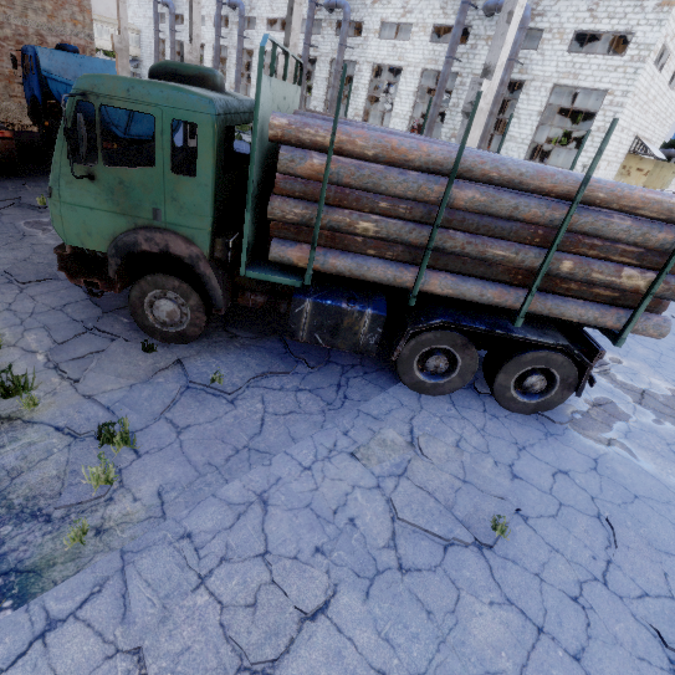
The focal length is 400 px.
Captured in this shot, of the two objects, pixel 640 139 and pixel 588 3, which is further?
pixel 640 139

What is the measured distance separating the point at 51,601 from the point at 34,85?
783 inches

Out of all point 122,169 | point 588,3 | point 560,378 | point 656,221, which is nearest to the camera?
point 122,169

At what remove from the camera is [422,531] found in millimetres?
4520

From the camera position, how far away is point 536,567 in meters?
4.47

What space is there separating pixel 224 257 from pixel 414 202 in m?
2.77

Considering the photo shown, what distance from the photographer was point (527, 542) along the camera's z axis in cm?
471

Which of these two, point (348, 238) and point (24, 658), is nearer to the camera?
point (24, 658)

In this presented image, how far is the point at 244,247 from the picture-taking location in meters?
5.24

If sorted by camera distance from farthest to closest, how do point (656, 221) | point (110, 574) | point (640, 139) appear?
1. point (640, 139)
2. point (656, 221)
3. point (110, 574)

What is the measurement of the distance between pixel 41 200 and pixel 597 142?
26589 mm

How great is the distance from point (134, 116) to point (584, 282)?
1383 centimetres

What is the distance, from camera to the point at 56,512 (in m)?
3.78

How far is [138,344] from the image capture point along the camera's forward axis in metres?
6.10

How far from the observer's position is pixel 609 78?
2159 cm

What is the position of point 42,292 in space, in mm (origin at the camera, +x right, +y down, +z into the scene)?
(-5393, -821, 6940)

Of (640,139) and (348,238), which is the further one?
(640,139)

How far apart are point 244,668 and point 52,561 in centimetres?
191

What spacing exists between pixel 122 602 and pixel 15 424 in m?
2.61

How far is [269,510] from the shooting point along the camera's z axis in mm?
4318

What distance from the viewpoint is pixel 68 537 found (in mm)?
3498

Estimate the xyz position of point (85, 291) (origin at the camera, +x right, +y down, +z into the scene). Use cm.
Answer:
(-471, -86, 712)

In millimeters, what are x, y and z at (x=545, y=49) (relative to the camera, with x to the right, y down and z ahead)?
(11772, -16502, 22992)
